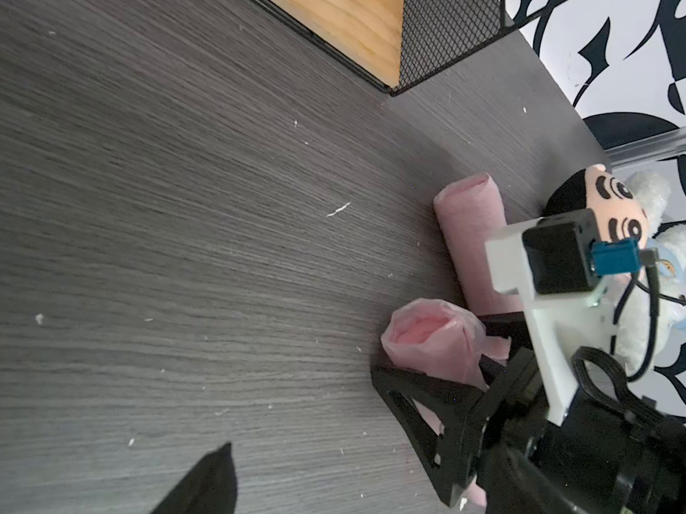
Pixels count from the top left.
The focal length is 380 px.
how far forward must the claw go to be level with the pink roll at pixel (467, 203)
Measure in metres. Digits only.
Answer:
0.217
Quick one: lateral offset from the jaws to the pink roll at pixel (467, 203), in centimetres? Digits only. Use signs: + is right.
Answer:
8.7
